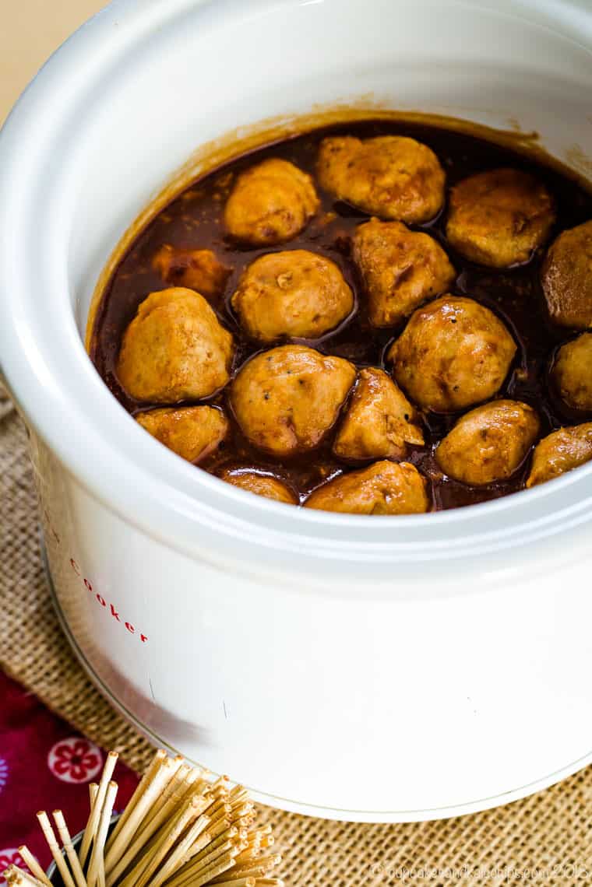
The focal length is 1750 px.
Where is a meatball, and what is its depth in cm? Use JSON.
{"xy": [290, 397], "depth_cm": 55.2}
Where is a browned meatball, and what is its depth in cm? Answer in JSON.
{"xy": [452, 354], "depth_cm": 55.8}
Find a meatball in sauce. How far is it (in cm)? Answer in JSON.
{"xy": [375, 492], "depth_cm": 52.5}
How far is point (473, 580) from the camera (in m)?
0.457
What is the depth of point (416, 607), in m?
0.469
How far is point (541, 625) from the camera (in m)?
0.495
